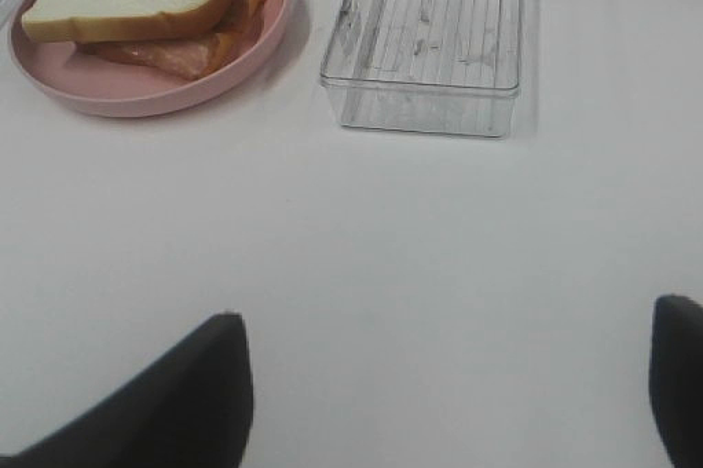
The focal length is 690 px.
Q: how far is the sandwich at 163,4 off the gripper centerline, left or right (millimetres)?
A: 186 mm to the left
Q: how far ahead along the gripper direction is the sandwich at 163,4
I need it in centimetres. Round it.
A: 40 cm
